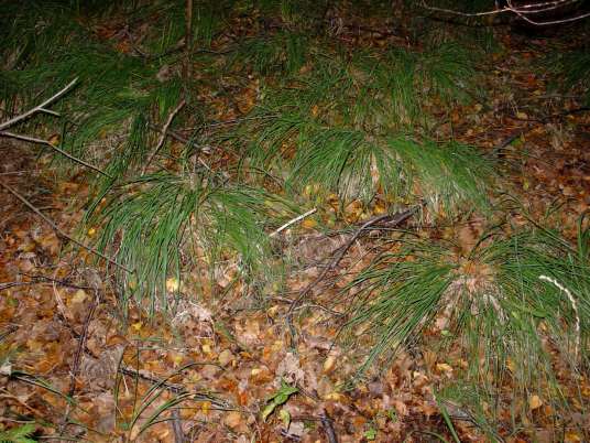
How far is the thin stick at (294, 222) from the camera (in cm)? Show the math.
Opposite edges: (268, 236), (316, 208)
True span: about 39.9 cm
Span in the image = sqrt((316 - 268)^2 + (236 - 208)^2) = 56 px
Focal length: about 370 px
Distance from the camera = focal length * true span / span in the image = 370 * 39.9 / 56 = 263.6 cm
